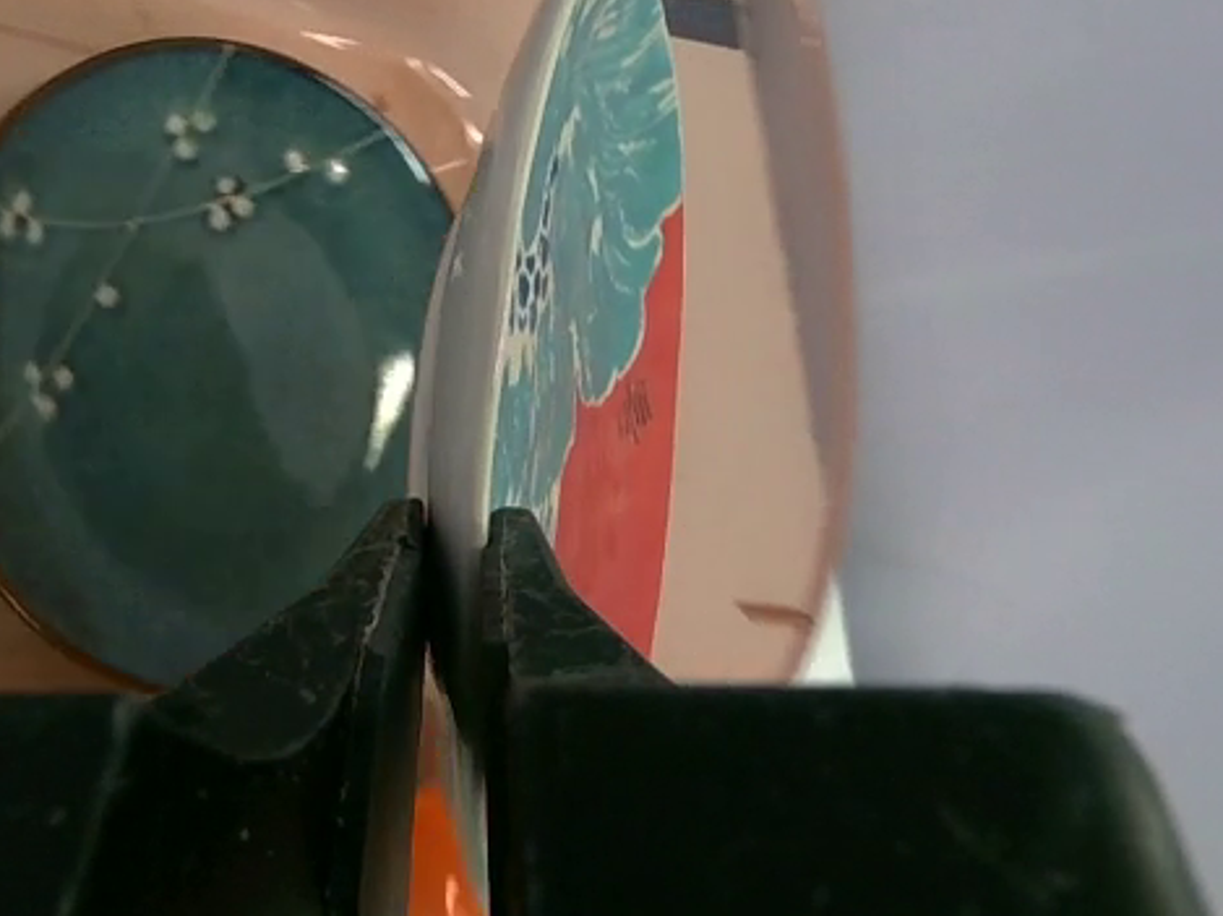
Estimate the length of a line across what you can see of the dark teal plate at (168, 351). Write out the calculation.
Real span ≈ 19.8 cm
Edge pixels: (110, 673), (222, 41)
Span in pixels = sqrt((222 - 110)^2 + (673 - 41)^2) = 642 px
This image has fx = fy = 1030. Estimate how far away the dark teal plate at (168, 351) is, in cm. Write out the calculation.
Depth = focal length * real span / span in pixels = 1030 * 19.8 / 642 = 31.8 cm
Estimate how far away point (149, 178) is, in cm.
31.8
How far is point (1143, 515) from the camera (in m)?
0.625
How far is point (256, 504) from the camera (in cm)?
34.4
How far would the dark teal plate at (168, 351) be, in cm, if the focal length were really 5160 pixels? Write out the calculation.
Depth = focal length * real span / span in pixels = 5160 * 19.8 / 642 = 159.1 cm
